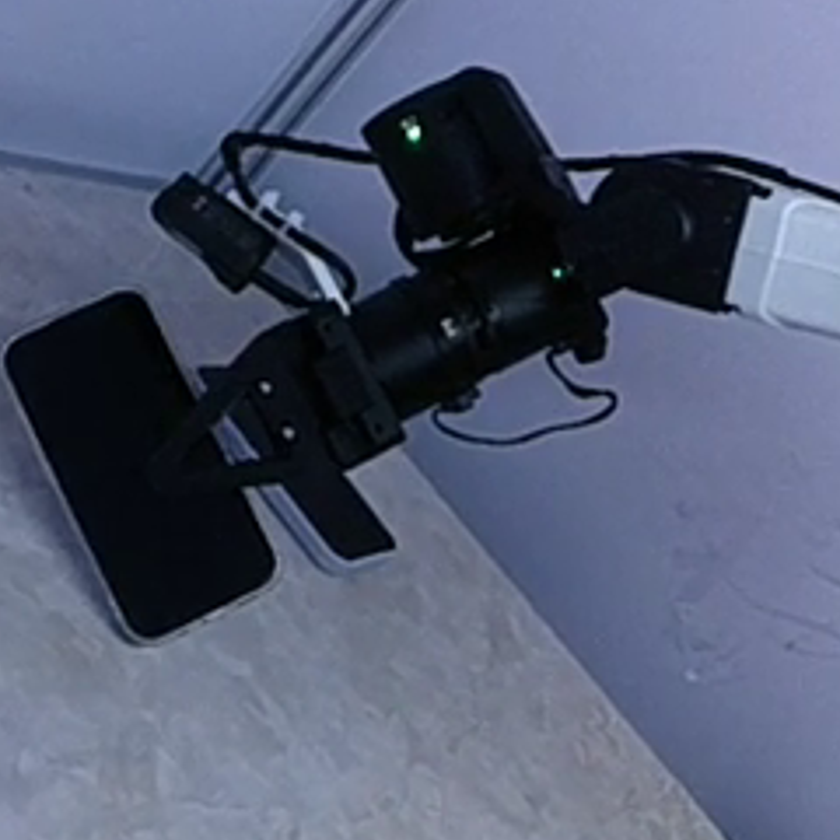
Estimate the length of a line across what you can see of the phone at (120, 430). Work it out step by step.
Physical size ≈ 14.7 cm
Edge pixels: (64, 315), (210, 613)
Apparent size = √((210 - 64)² + (613 - 315)²) = 332 px
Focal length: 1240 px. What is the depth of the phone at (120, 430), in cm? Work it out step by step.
Distance from the camera = focal length · physical size / apparent size = 1240 · 14.7 / 332 = 54.9 cm
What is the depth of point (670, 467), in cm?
85.0
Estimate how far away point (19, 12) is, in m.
0.709
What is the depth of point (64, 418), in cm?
52.6
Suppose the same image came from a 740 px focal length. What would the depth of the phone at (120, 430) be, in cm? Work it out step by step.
Distance from the camera = focal length · physical size / apparent size = 740 · 14.7 / 332 = 32.8 cm
